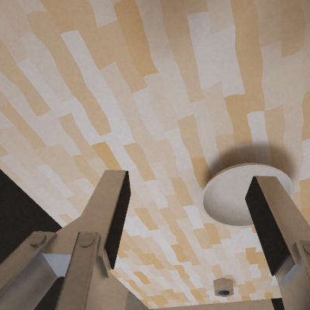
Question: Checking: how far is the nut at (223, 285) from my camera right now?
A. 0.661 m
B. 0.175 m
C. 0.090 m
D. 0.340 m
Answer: D

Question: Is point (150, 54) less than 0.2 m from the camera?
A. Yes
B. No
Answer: A

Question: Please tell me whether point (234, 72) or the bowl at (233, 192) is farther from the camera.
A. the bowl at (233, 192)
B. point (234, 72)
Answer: A

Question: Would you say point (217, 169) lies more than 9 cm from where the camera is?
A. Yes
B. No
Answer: A

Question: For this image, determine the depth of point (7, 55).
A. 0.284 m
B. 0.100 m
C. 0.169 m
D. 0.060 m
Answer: C

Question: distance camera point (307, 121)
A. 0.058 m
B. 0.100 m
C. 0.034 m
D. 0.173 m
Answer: D

